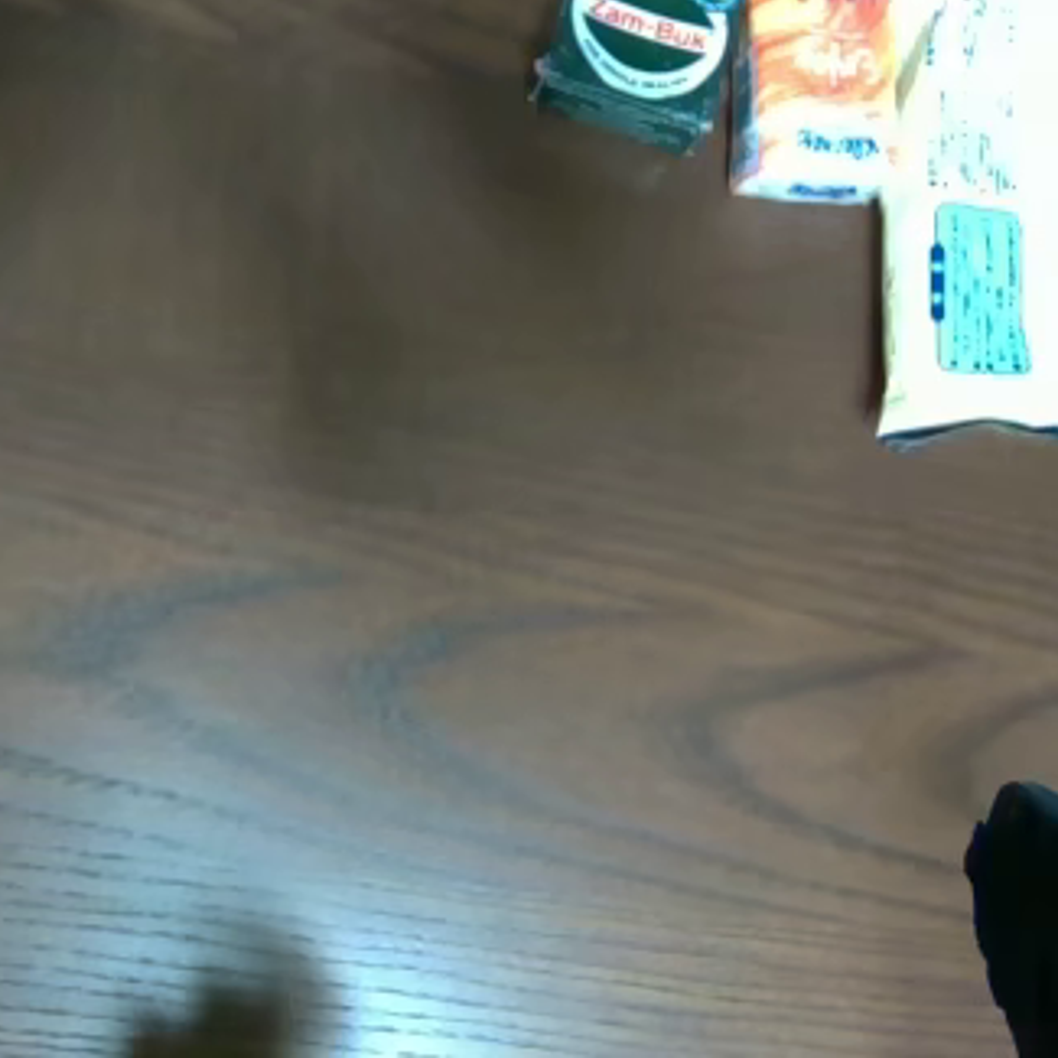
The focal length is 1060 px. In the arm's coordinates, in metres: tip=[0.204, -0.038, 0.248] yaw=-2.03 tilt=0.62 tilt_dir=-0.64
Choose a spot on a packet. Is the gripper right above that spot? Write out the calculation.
Packet: pixel (1049, 271)
Where the gripper would land: (344, 696)
Offset right in the picture ~ 0.232 m
Offset up in the picture ~ 0.144 m
Picture right, in the arm's axes = (cos(yaw), sin(yaw)) = (cos(-2.03), sin(-2.03)) = (-0.443, -0.896)
Picture up, in the arm's axes = (-sin(yaw), cos(yaw)) = (0.896, -0.443)
Move = offset right * picture right + offset up * picture up = 0.232 * (-0.443, -0.896) + 0.144 * (0.896, -0.443) = (0.026, -0.272) m
Goal = tip + move = (0.204, -0.038) + (0.026, -0.272) = (0.230, -0.310) m
Length of the move = sqrt(0.026**2 + (-0.272)**2) = 0.273 m
Lined up (within 0.02 m)? 0.273 >= 0.02, so no
